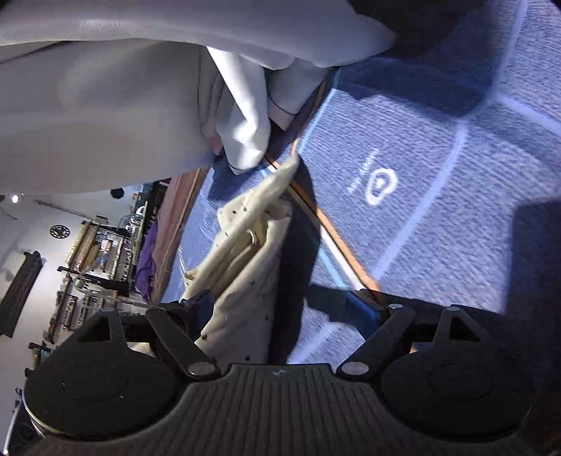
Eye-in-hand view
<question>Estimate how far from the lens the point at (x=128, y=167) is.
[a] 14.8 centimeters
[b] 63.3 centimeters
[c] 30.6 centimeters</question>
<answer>c</answer>
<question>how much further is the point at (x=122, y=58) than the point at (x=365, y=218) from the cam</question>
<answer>2.6 centimeters</answer>
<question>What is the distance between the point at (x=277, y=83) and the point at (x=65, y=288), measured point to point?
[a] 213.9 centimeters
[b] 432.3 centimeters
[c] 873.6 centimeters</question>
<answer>b</answer>
